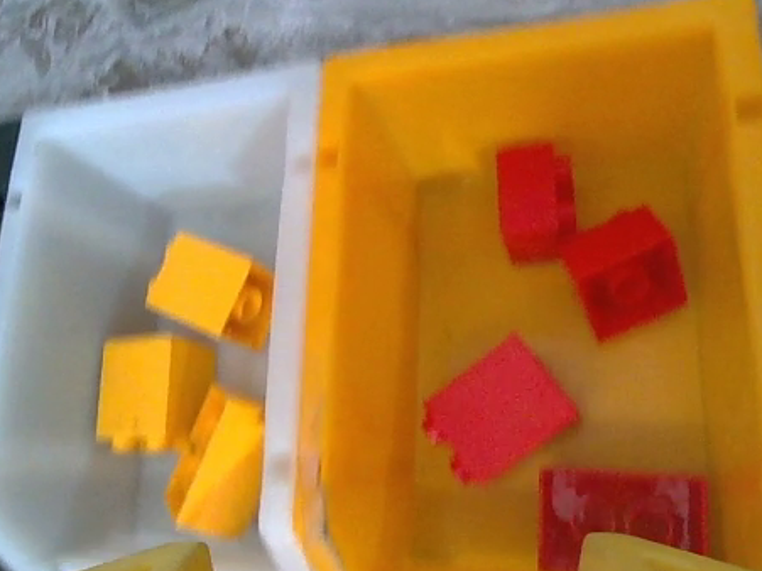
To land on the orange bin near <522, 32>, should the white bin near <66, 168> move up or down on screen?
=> Up
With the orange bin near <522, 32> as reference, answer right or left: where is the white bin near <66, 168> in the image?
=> Left
